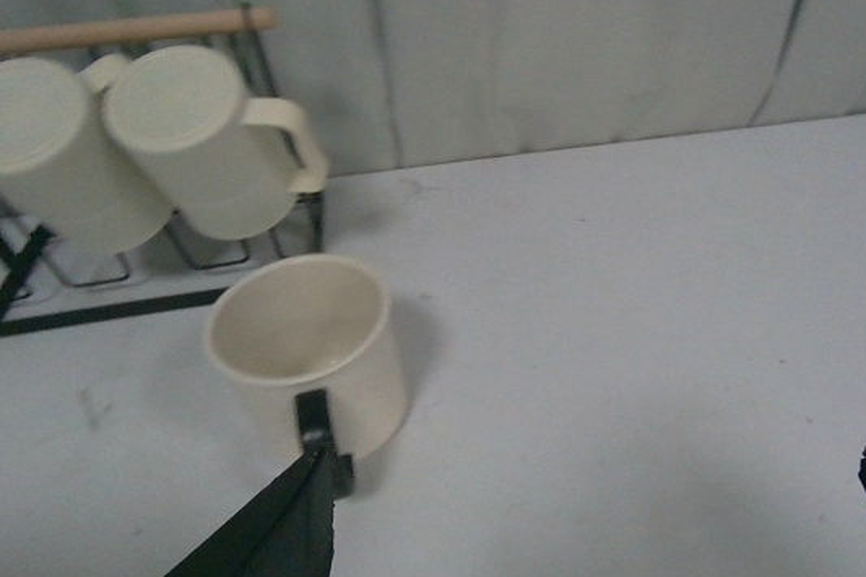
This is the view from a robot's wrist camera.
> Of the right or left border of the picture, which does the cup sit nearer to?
Left
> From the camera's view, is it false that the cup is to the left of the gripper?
No
